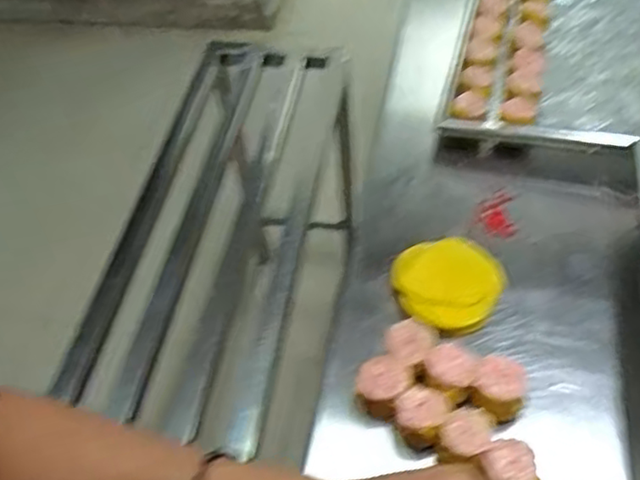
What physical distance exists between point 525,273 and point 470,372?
0.137 m

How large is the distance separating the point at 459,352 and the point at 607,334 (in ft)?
0.439

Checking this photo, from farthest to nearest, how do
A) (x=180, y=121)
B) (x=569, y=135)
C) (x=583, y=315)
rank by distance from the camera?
1. (x=180, y=121)
2. (x=569, y=135)
3. (x=583, y=315)

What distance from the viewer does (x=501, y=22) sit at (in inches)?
29.87

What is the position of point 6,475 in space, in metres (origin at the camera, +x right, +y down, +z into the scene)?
(-0.168, 0.126, 0.364)

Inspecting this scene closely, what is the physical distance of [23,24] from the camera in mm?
2536

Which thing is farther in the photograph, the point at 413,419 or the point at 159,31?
the point at 159,31

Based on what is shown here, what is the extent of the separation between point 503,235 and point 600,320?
0.380ft

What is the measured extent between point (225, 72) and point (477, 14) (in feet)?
1.763

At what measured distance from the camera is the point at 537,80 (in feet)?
2.285

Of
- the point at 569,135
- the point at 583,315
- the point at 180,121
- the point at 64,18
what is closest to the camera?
the point at 583,315

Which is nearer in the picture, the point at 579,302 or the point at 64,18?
the point at 579,302

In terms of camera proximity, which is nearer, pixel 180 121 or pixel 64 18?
pixel 180 121

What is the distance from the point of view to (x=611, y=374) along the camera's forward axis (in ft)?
1.655

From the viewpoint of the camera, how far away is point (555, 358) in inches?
20.44

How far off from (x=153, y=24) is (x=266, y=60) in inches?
58.42

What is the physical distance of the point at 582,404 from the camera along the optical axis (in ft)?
1.617

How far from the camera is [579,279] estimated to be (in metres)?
0.567

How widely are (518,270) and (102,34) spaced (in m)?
2.303

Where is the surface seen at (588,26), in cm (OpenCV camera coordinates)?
(32.1, -25.5, 77.8)

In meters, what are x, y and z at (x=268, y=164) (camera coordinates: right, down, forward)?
(-0.077, -0.113, 1.002)

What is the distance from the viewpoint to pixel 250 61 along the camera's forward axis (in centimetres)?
118.2

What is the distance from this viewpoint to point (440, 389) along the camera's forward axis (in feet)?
1.567
